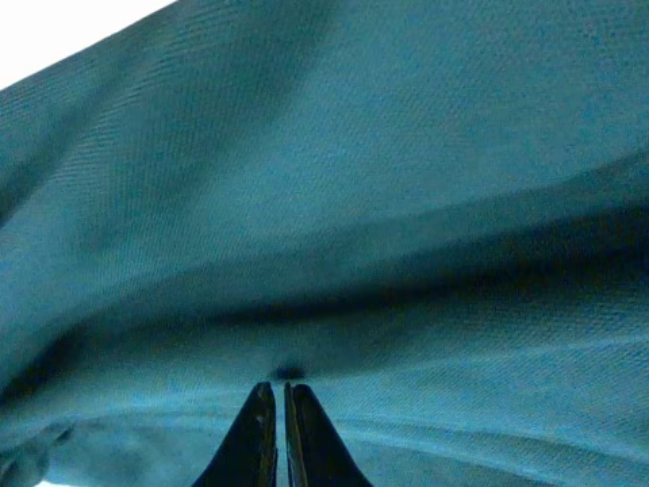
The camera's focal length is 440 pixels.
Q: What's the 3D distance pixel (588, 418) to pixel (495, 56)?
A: 8.1 cm.
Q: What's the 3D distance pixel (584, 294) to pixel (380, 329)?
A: 4.0 cm.
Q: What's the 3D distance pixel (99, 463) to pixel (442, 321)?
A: 17.7 cm.
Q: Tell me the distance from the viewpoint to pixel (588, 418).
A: 10.1 cm.
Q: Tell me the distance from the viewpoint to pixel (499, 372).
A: 10.2 cm.
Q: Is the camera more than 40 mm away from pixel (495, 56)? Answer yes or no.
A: Yes.
